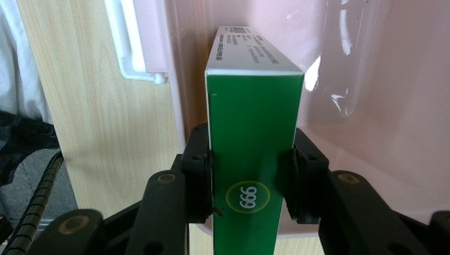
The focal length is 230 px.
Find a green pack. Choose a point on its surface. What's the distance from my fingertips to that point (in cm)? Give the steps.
Where the fingertips would meet: pixel (242, 144), depth ≈ 11.2 cm
Green pack: pixel (254, 77), depth ≈ 7.0 cm
Ahead = object depth - fingertip depth = 7.0 - 11.2 = -4.2 cm
Right of the fingertips ≈ 0.0 cm
Down from the fingertips ≈ -2.4 cm
Straight-line distance = √(ahead² + right² + down²) = √((-4.2)² + 0.0² + (-2.4)²) = 4.8 cm
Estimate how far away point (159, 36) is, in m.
0.082
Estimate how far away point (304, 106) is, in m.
0.227
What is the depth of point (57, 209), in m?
1.086
